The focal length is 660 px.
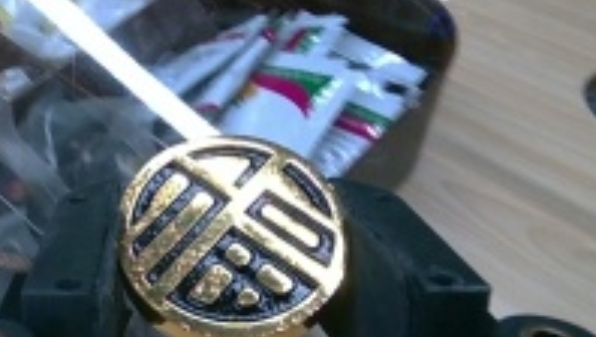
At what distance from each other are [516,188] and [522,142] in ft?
0.091

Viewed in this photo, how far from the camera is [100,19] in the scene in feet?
0.958

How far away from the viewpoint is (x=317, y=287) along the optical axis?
0.087 m

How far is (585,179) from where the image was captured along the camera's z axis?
314mm

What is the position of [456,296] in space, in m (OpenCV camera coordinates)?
(0.016, 0.014, 0.074)

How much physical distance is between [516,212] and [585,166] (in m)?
0.044

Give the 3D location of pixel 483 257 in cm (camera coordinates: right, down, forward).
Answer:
(7.3, 3.6, 28.3)

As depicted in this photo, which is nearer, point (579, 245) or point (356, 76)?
point (356, 76)

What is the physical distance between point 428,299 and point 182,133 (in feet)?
0.600

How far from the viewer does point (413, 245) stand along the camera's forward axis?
83mm

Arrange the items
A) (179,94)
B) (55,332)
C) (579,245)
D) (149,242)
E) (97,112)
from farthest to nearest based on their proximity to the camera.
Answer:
(579,245)
(179,94)
(97,112)
(149,242)
(55,332)

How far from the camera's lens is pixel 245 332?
0.082 meters

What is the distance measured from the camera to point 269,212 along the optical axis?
9.3 centimetres

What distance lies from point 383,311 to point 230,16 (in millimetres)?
287

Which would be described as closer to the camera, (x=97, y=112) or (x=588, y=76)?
(x=97, y=112)

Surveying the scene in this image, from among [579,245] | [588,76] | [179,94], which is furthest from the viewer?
[588,76]

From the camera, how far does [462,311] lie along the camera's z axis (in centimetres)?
7.5

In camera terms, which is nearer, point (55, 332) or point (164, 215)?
point (55, 332)

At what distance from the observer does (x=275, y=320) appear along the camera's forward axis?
0.274 ft

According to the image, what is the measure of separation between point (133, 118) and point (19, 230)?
2.32 inches

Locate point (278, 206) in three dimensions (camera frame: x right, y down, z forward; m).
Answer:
(-0.003, 0.005, 0.093)

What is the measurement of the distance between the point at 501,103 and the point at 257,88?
130mm

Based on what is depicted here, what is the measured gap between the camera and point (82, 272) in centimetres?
7.2
